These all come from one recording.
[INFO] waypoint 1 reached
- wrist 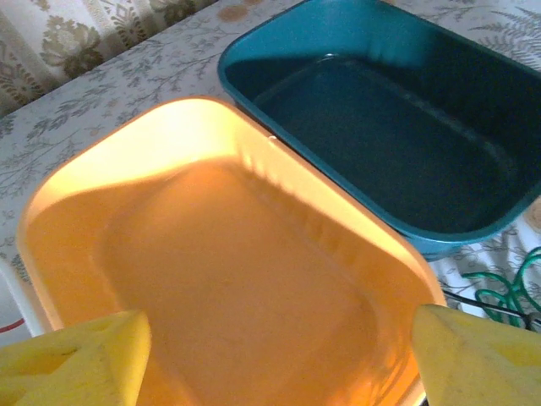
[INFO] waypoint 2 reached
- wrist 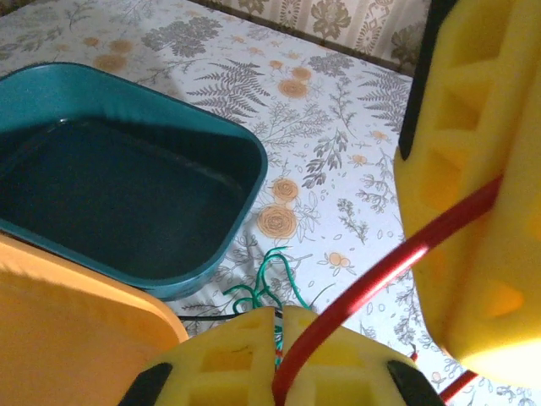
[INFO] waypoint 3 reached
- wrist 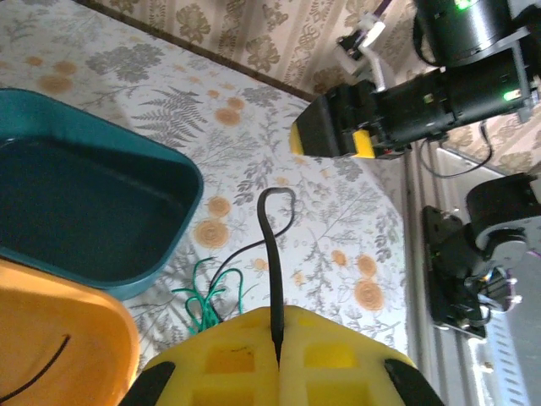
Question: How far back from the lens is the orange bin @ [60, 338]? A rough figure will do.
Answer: Estimated at 27 centimetres.

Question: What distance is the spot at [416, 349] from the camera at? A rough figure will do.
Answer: Approximately 37 centimetres.

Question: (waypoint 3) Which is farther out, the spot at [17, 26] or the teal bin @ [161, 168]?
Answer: The spot at [17, 26] is further.

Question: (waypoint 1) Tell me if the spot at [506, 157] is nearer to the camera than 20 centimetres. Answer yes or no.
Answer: No.

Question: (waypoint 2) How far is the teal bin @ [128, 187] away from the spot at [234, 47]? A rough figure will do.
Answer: Around 29 centimetres.

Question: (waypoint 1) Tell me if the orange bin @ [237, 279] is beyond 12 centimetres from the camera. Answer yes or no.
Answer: Yes.

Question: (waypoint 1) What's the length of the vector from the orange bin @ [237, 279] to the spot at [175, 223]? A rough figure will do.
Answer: About 7 centimetres.

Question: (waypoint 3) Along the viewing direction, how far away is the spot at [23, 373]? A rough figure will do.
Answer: Approximately 25 centimetres.

